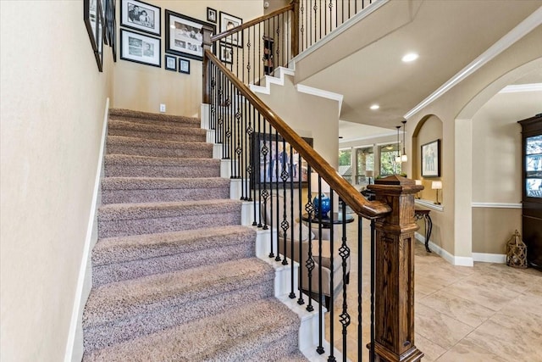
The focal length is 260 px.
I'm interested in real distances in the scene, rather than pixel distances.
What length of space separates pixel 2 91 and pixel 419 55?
3.43m

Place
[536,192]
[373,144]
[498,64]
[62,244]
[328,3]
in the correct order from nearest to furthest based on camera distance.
[62,244] < [498,64] < [536,192] < [328,3] < [373,144]

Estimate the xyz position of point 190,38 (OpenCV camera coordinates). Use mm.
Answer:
(-1351, -2377, 4402)

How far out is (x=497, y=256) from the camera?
390 cm

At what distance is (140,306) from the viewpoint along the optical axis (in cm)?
130

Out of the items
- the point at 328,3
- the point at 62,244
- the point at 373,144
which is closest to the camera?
the point at 62,244

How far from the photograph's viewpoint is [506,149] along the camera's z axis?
12.7 ft

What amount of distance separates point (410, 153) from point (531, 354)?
430cm

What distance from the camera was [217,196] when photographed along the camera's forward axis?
2.36 metres

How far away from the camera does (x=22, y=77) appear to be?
58cm

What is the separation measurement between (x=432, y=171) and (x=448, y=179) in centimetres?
58

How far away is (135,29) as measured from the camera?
3938 mm

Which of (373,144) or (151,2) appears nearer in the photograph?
(151,2)

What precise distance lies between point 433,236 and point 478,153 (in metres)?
1.53

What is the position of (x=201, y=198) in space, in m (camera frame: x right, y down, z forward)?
(-0.61, 0.15, 2.29)

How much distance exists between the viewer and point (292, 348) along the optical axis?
1426 millimetres

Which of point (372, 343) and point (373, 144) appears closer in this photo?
point (372, 343)

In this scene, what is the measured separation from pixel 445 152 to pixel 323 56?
2479 mm

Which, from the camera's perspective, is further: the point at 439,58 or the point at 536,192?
the point at 536,192

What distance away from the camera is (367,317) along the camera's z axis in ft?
7.63

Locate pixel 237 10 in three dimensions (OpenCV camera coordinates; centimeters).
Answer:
(-61, -311, 481)

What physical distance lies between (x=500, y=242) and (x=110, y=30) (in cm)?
578

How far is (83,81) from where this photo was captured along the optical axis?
1.33m
